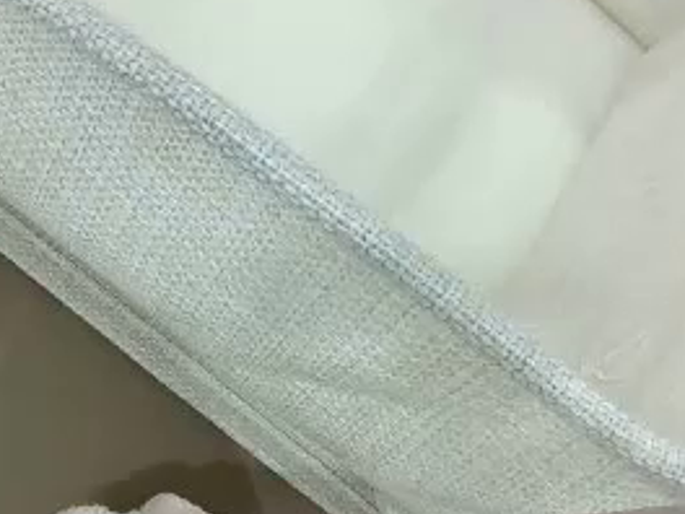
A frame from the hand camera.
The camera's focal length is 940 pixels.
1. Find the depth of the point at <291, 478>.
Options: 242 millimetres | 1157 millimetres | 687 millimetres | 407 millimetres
242 millimetres
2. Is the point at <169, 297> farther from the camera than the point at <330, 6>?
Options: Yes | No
No
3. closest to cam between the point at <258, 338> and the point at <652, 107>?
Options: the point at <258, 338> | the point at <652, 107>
the point at <258, 338>
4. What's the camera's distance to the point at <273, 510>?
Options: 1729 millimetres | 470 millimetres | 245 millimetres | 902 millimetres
245 millimetres
